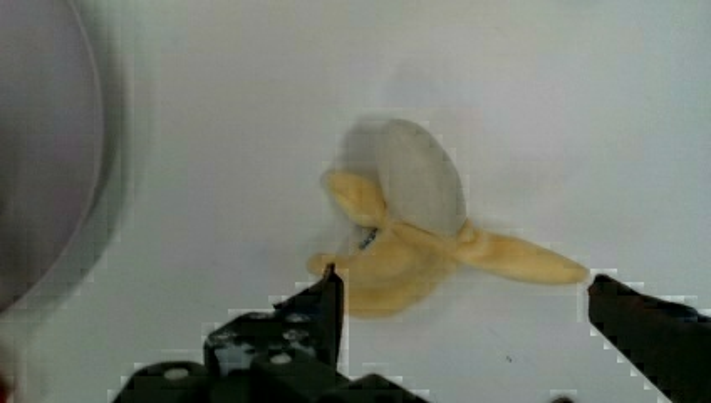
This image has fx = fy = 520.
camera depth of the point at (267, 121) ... 26.0 cm
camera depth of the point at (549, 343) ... 24.5 cm
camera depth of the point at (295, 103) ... 26.0 cm
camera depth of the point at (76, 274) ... 26.1 cm
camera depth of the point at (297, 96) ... 26.0 cm
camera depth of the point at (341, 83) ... 26.0 cm
